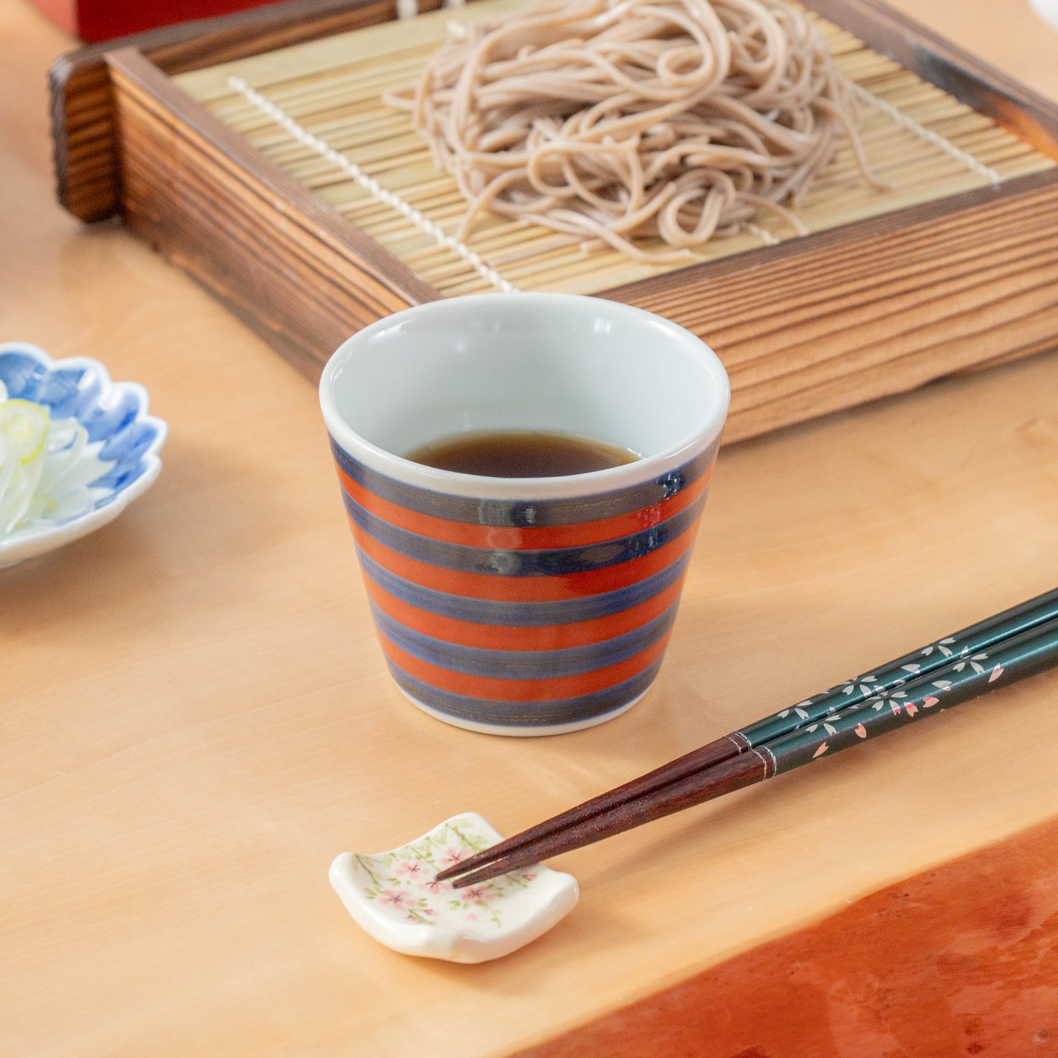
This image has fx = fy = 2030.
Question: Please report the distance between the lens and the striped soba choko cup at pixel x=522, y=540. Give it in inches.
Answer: About 15.0 in from the camera.

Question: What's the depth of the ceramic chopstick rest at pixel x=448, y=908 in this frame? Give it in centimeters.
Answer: Maybe 37.5 cm.

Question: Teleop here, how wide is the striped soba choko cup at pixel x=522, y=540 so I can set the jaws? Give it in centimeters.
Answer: 8.8 cm wide.

